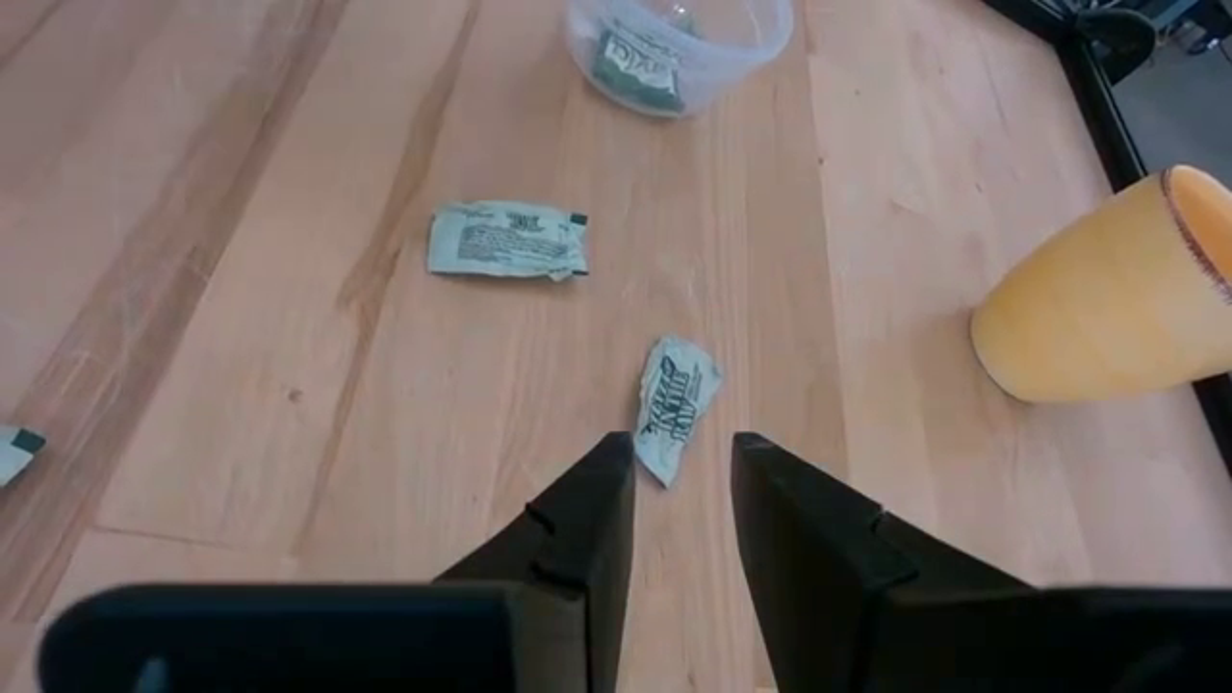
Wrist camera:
Give an estimate of the overall length of the green-white paper packet @ (x=497, y=239).

2.2 inches

Give me the depth of the green-white paper packet @ (x=497, y=239).

8.7 inches

